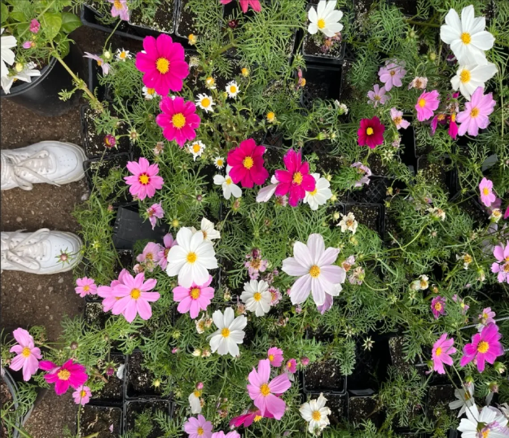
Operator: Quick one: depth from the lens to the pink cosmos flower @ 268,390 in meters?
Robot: 0.754
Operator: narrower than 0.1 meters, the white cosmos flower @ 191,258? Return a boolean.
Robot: true
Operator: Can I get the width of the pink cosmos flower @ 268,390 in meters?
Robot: 0.079
